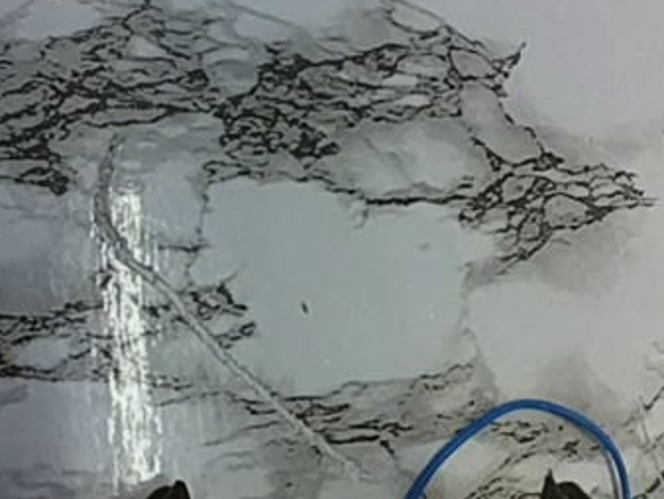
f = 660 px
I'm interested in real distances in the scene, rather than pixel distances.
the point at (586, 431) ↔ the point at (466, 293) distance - 4.4 centimetres
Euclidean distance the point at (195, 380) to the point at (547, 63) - 12.6 centimetres
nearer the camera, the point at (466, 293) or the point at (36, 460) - the point at (36, 460)
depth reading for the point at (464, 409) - 13.1 centimetres
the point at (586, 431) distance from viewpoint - 14.2 centimetres
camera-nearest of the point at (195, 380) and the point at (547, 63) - the point at (195, 380)
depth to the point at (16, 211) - 10.7 centimetres
